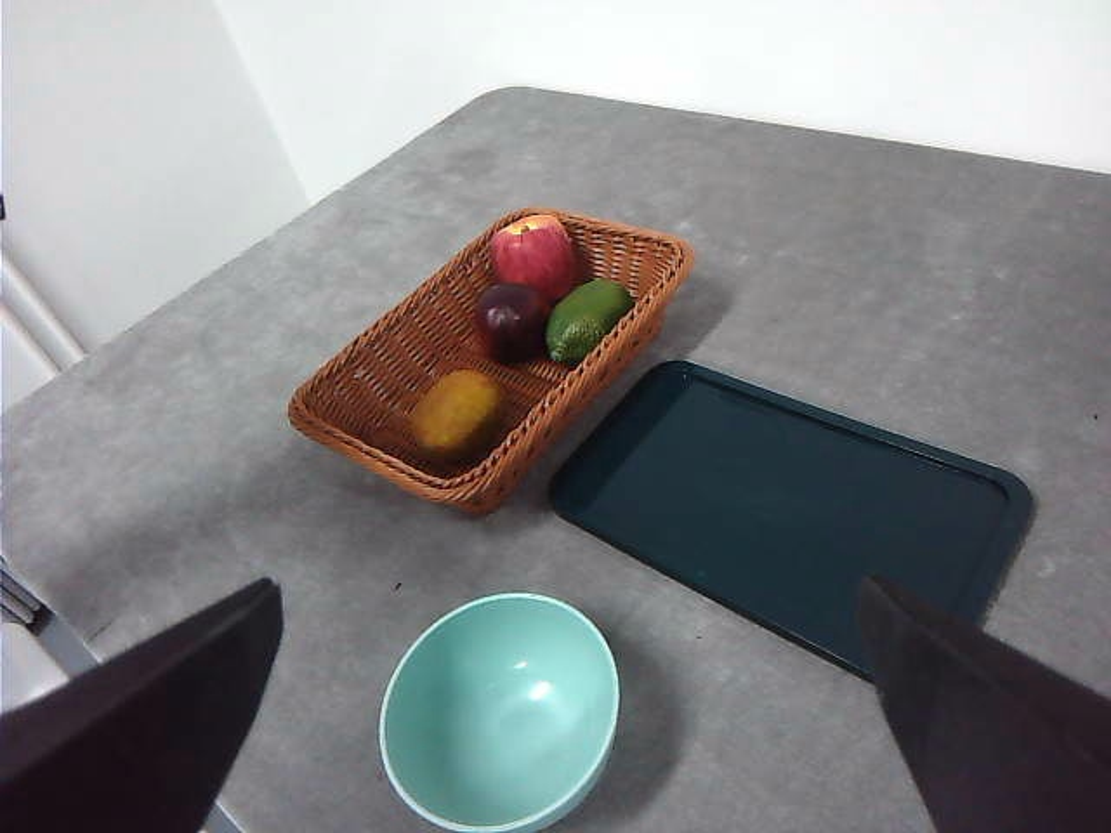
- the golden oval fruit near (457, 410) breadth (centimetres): 7.1
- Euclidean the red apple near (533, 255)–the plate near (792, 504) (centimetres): 27.9
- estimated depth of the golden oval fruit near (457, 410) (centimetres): 53.1
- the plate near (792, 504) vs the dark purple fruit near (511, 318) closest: plate
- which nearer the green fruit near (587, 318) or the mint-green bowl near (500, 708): mint-green bowl
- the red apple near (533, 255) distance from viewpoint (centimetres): 62.0
